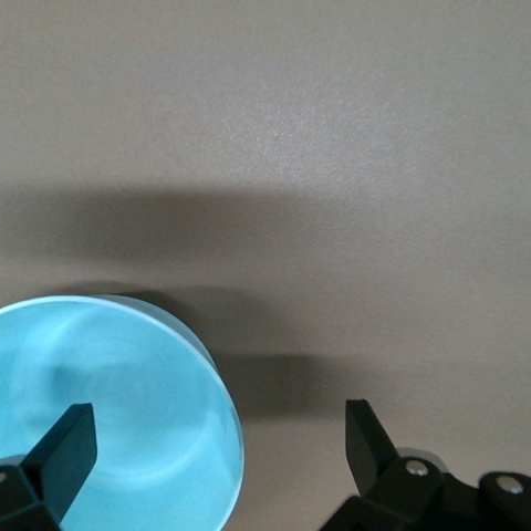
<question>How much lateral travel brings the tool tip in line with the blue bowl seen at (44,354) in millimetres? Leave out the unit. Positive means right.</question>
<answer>-84</answer>
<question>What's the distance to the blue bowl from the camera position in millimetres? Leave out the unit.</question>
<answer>197</answer>
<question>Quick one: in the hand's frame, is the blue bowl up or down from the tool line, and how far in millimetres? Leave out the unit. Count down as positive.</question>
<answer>-15</answer>
